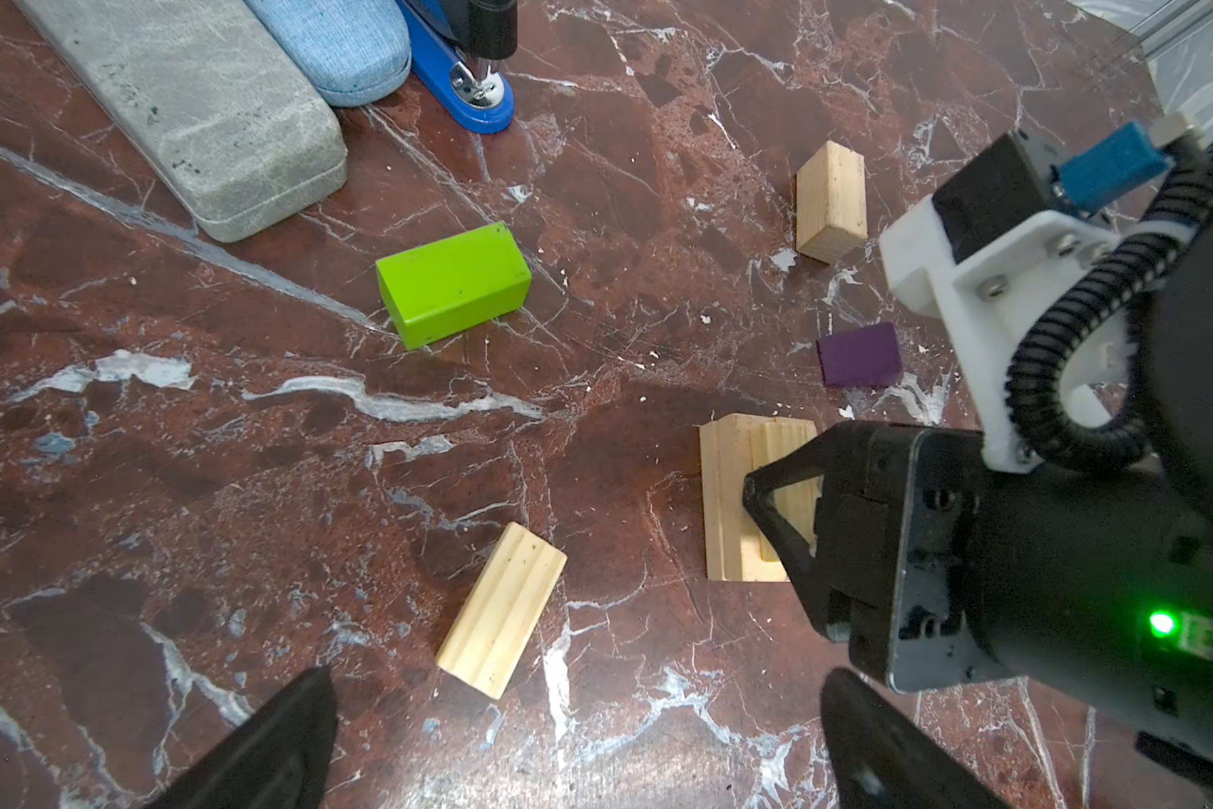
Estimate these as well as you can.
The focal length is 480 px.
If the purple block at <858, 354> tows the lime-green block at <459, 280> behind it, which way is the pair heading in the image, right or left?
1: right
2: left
1: right
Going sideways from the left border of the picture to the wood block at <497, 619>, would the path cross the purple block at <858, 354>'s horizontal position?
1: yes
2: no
2: no
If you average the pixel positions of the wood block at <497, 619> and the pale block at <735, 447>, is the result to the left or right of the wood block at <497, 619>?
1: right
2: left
1: right
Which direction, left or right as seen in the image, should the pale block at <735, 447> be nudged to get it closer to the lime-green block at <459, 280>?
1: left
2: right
1: left
